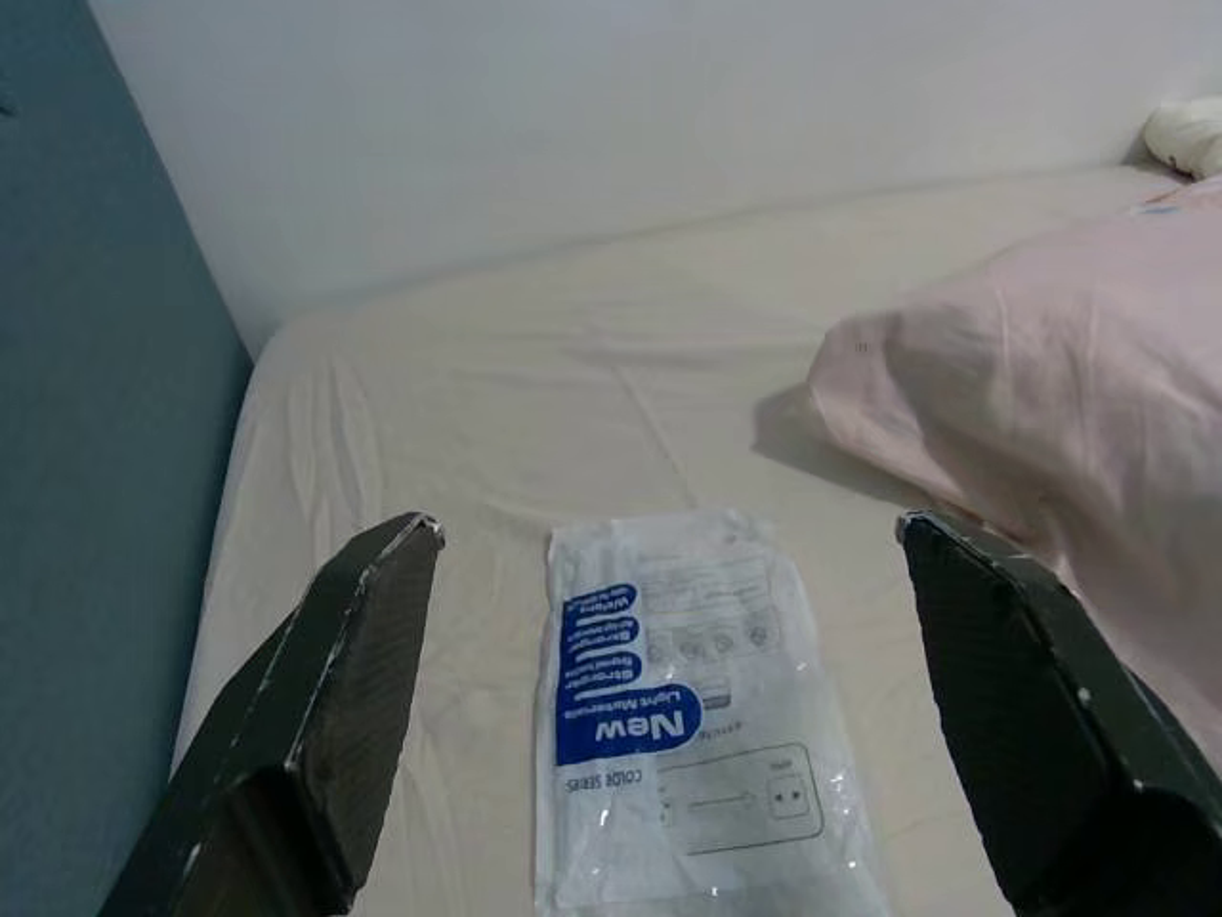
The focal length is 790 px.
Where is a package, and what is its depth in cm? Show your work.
Location: (697, 788)
Edge pixels: (537, 714), (839, 714)
Apparent size = 839 − 537 = 302 px
Physical size ≈ 18.4 cm
Distance from the camera = focal length × physical size / apparent size = 790 × 18.4 / 302 = 48.1 cm
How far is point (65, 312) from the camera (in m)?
0.497
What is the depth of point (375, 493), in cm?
66.7
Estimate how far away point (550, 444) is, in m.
0.683
